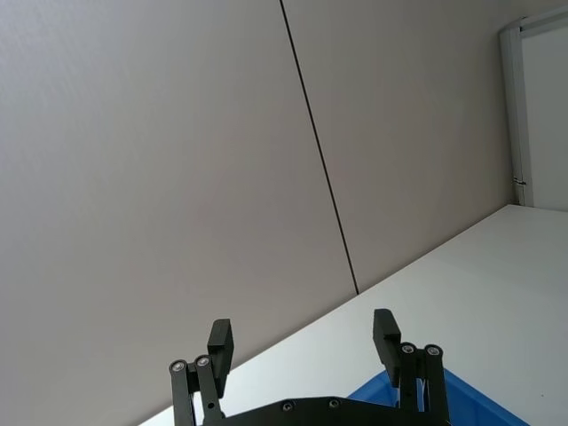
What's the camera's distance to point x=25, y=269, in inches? Approximately 15.6in.
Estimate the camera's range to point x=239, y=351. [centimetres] About 52.9cm.
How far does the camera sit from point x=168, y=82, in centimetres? Approximately 43.2cm.
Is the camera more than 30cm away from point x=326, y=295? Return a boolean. True
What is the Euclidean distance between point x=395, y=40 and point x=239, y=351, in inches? I get 21.7in.
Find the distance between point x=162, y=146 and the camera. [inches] About 17.4in.
